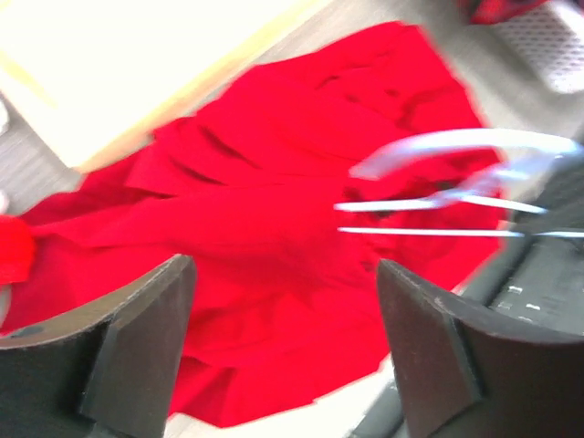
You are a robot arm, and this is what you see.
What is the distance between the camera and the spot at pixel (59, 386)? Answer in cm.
Approximately 6.1 cm
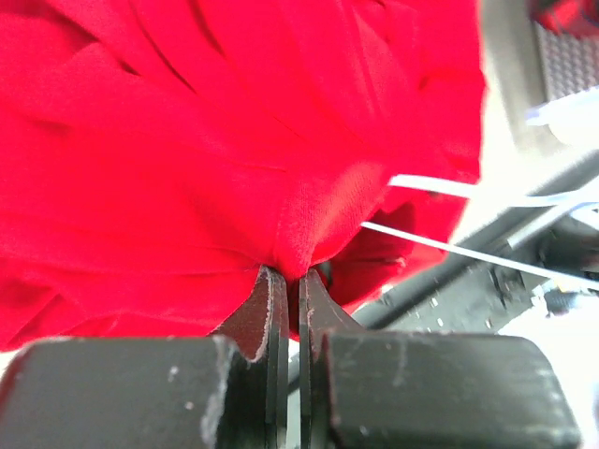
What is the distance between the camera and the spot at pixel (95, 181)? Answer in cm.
Approximately 25.8 cm
